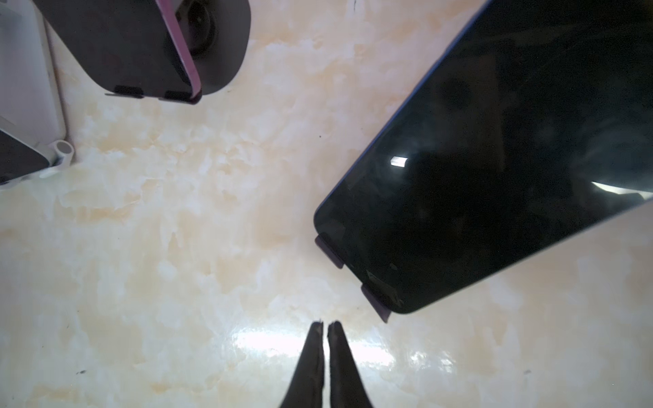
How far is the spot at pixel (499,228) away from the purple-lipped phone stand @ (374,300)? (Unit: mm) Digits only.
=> 67
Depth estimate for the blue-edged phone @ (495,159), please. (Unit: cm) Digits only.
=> 7.8
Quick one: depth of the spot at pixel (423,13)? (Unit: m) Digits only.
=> 0.142
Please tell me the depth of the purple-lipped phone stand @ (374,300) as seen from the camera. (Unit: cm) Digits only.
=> 12.3
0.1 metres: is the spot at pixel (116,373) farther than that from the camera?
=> Yes.
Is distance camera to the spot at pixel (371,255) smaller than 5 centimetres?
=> No.
